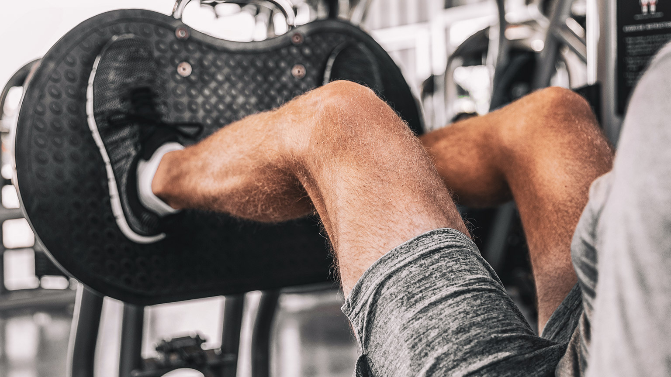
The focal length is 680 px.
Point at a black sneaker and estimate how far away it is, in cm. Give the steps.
Location: (129, 127)
Endpoints: (122, 36), (135, 241)
Span in pixels = sqrt((135 - 122)**2 + (241 - 36)**2) = 205 px
True span ~ 28.9 cm
Distance from the camera = focal length * true span / span in pixels = 680 * 28.9 / 205 = 95.9 cm
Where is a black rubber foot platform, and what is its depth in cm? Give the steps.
Location: (193, 97)
Endpoints: (29, 217), (394, 66)
Span in pixels = sqrt((394 - 29)**2 + (217 - 66)**2) = 395 px
True span ~ 56.6 cm
Distance from the camera = focal length * true span / span in pixels = 680 * 56.6 / 395 = 97.4 cm
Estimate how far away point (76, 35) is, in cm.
92.9
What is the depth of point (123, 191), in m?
0.946
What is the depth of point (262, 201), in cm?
85.3
